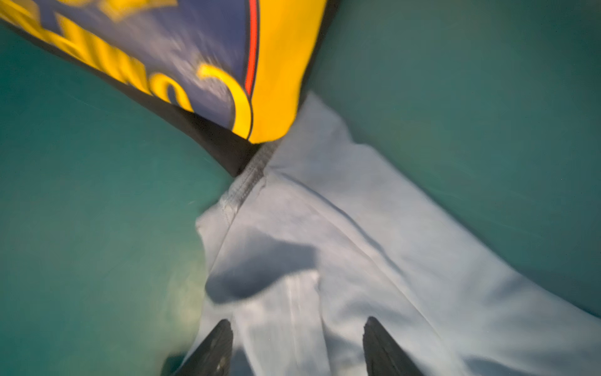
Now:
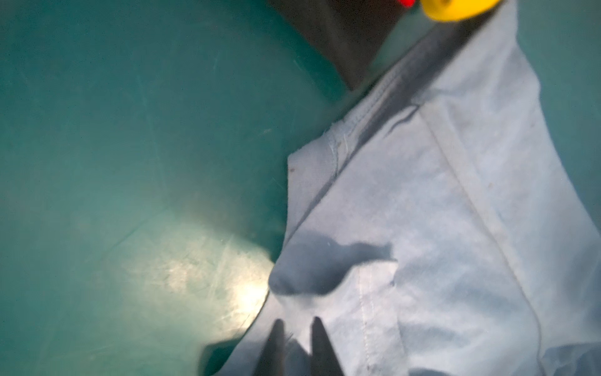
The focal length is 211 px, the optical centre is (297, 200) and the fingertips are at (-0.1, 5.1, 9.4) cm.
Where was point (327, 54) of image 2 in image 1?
[212, 157]
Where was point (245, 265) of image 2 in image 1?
[184, 295]
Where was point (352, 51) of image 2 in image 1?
[225, 155]
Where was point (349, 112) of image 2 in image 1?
[230, 186]
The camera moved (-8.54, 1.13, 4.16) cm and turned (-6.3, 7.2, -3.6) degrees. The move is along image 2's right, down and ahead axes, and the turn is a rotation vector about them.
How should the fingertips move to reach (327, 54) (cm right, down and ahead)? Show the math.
In image 1: (212, 157)
Lens distortion: small
With the camera's turn undone = (212, 157) rotated by (6.3, -7.2, 3.6) degrees = (180, 122)
Shift in x = 180 - 327 = -147 px
Pixels from centre = 180 - 297 = -117 px
Depth = (focal length * move right - pixels from centre * move ahead) / shift = (211 * (-8.54) - (-117) * 4.16) / (-147) = (-1801.94 - (-486.72)) / (-147) = -1315.22 / (-147) = 8.9 cm
Right of the camera ~ 1.3 cm
Down from the camera ~ -5.8 cm
Offset = (right, down, depth) - fingertips = (1.3, -5.8, 8.9) - (-0.1, 5.1, 9.4) = (1.4, -10.9, -0.5) cm
Would the fingertips close on that exact spot? no
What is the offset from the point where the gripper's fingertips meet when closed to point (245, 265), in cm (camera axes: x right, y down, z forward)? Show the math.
In image 1: (184, 295)
Lens distortion: small
With the camera's turn undone = (184, 295) rotated by (6.3, -7.2, 3.6) degrees = (148, 266)
Shift in x = 148 - 245 = -97 px
Pixels from centre = 148 - 297 = -149 px
Depth = (focal length * move right - pixels from centre * move ahead) / shift = (211 * (-8.54) - (-149) * 4.16) / (-97) = (-1801.94 - (-619.84)) / (-97) = -1182.1 / (-97) = 12.2 cm
Right of the camera ~ -3.0 cm
Down from the camera ~ 3.5 cm
Offset = (right, down, depth) - fingertips = (-3.0, 3.5, 12.2) - (-0.1, 5.1, 9.4) = (-2.9, -1.6, 2.8) cm
Would the fingertips close on that exact spot? no
